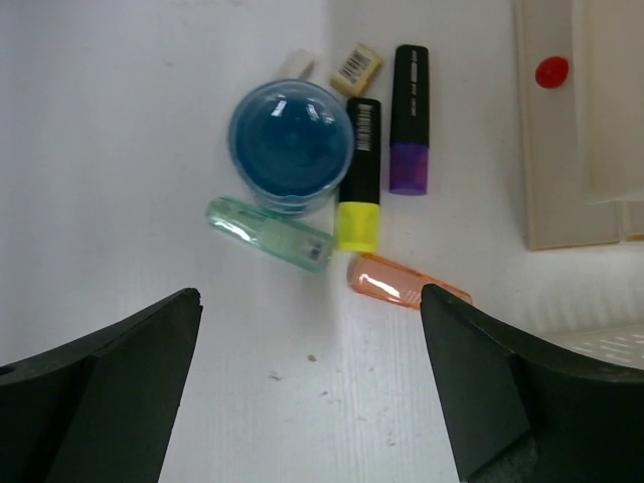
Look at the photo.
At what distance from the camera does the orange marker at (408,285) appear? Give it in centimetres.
26.1
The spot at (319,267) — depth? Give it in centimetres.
25.8
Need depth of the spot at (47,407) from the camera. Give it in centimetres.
6.9
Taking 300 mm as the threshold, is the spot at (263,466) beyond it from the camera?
no
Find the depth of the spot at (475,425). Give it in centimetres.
9.9
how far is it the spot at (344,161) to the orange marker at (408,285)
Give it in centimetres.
10.0
